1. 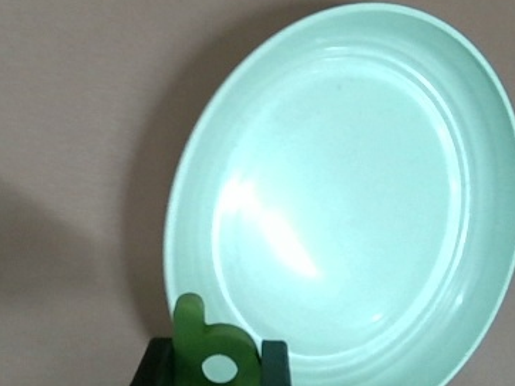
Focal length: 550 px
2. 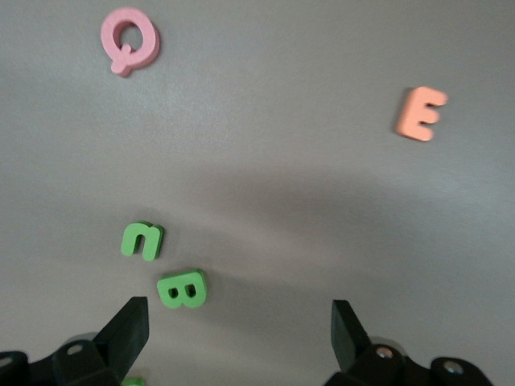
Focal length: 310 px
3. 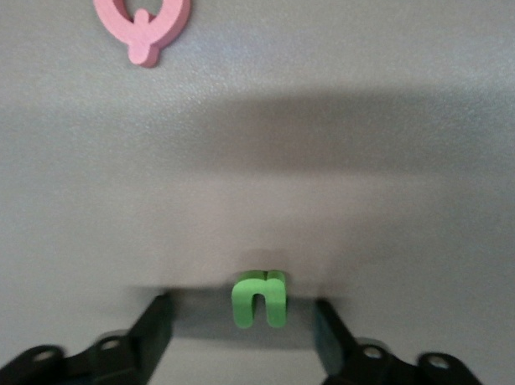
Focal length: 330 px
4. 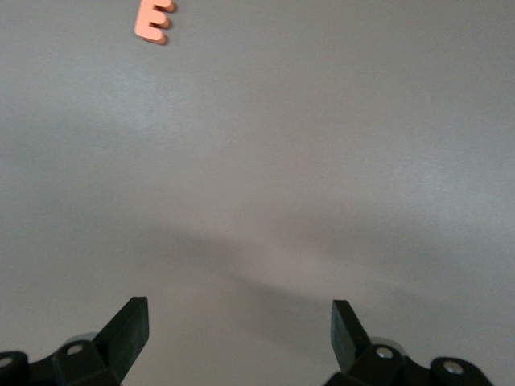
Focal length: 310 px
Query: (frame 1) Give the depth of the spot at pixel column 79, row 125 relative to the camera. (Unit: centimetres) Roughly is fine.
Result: 21cm
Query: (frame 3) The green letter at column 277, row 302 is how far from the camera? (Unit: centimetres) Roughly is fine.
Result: 14cm
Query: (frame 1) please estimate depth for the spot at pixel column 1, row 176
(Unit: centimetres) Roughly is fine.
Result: 20cm
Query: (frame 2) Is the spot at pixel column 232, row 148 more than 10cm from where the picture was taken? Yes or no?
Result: yes
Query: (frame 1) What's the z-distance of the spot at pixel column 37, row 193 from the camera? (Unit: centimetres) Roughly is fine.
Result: 21cm
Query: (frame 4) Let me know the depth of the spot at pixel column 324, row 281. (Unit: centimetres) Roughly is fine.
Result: 24cm
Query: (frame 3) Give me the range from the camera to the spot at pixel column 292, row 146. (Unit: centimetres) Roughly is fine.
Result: 13cm
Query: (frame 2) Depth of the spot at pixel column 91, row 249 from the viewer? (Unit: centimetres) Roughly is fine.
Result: 22cm
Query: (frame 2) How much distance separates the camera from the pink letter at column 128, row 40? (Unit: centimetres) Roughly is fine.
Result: 20cm
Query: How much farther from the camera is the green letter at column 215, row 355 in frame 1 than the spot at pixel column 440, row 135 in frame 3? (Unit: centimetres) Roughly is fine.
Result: 4cm
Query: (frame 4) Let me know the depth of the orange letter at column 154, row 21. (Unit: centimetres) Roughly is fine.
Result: 22cm
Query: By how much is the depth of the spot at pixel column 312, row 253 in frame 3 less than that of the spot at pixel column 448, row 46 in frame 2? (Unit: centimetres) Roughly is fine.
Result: 6cm
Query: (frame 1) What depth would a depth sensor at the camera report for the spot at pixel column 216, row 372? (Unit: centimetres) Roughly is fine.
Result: 15cm
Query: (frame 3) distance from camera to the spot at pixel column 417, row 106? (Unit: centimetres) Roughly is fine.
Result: 12cm
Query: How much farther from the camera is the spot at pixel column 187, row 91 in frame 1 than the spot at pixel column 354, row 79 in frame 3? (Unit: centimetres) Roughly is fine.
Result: 10cm
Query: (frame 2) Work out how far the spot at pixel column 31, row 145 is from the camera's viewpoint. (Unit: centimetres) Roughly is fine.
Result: 21cm
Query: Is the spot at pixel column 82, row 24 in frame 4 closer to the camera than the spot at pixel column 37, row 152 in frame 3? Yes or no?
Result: no
